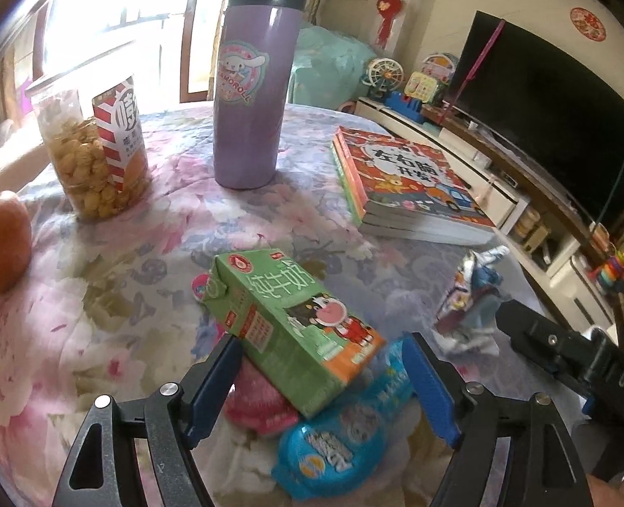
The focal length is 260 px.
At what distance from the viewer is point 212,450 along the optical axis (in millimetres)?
86

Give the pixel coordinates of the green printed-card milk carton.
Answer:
(289,325)

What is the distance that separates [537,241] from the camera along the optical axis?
913mm

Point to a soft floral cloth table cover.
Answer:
(109, 300)

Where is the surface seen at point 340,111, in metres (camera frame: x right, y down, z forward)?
(0.168, -0.882, 1.422)

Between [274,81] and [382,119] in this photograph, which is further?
[382,119]

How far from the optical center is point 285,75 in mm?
150

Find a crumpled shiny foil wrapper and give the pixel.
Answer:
(469,304)

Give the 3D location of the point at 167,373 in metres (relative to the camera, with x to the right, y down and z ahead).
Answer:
(-0.075, 0.059, 0.107)

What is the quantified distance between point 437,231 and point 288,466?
20.6 cm

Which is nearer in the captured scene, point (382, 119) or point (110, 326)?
point (110, 326)

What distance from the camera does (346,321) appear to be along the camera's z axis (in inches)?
4.57

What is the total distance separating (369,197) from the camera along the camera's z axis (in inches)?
7.58

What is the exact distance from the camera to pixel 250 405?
3.92 inches

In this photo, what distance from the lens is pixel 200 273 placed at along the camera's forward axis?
0.152 m

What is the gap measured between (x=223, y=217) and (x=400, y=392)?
6.60 inches

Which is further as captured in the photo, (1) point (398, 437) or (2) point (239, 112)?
(2) point (239, 112)

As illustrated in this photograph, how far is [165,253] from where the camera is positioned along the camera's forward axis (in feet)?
0.514

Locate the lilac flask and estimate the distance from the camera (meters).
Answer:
(251, 95), 0.144 meters

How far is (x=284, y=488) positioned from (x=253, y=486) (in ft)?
0.046

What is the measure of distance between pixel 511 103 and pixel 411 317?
1.424 meters

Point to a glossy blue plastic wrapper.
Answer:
[335, 451]
